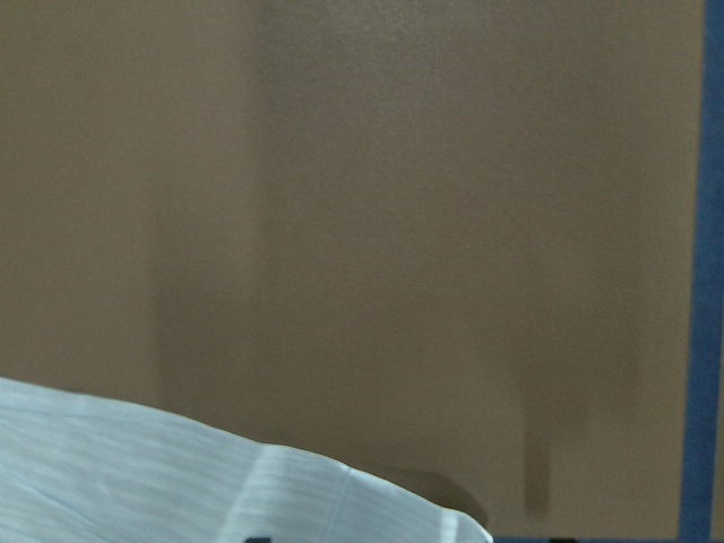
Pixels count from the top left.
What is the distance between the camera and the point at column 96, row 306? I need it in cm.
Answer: around 16.2 cm
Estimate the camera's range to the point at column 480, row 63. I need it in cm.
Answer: around 15.5 cm
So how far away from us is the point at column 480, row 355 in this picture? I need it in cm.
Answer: around 16.0 cm
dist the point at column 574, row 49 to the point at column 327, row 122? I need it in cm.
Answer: around 7.6 cm
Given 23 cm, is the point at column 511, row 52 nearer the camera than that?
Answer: yes
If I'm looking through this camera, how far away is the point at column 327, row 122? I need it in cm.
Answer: around 15.7 cm
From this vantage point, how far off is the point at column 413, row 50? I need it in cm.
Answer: around 15.6 cm
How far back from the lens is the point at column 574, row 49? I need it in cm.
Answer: around 15.4 cm
